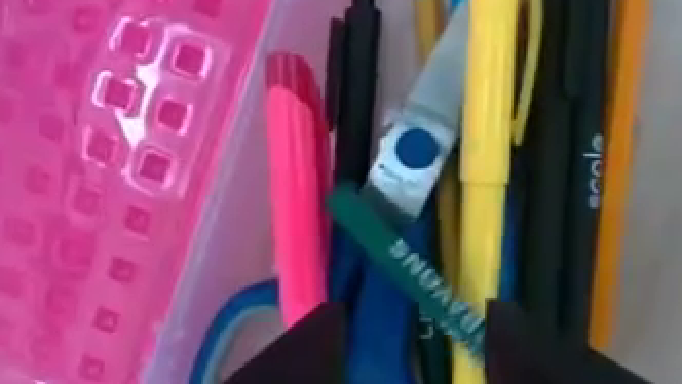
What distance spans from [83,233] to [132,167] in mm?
27

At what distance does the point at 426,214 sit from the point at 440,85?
3.2 cm

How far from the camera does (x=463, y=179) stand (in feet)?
0.515

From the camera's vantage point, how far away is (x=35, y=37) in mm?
207

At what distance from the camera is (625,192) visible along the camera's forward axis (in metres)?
0.163

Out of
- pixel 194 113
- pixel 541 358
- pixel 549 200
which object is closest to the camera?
pixel 541 358

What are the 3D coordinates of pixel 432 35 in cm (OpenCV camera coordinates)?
(2.4, -4.0, 17.3)

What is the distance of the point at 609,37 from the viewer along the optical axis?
0.161 metres

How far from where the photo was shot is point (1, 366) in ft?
0.705

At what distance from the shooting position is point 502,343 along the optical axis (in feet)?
0.300

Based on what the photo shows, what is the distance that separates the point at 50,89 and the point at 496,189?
0.139 m

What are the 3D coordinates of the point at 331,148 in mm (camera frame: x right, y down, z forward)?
(-2, -11, 179)

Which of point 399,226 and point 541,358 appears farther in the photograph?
point 399,226

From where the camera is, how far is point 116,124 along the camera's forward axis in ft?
0.665

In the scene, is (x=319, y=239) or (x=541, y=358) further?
(x=319, y=239)

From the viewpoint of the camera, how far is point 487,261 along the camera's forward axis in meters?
0.157

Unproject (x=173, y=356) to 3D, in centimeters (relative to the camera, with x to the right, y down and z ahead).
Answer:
(-4.4, 4.4, 17.6)

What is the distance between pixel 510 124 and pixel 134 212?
0.378ft

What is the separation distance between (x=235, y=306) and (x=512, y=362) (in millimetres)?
101

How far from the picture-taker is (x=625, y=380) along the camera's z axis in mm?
74

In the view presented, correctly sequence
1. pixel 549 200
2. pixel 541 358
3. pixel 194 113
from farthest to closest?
pixel 194 113, pixel 549 200, pixel 541 358

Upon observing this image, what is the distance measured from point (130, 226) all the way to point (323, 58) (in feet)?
0.259

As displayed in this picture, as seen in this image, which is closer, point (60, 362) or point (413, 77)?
point (413, 77)
